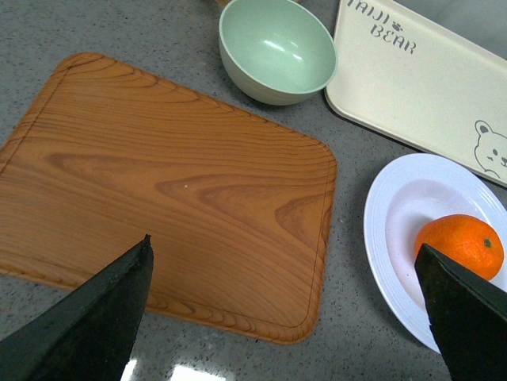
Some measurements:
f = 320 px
Input: Does reaching the wooden board at (120, 154) mean moving the hand left or right?
Output: left
Input: Is the wooden board at (120, 154) still farther away than 30 cm along the line the tool tip is pointing?
Output: Nope.
Input: The gripper tips — how far from the green bowl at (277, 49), in centimetres?
Output: 34.9
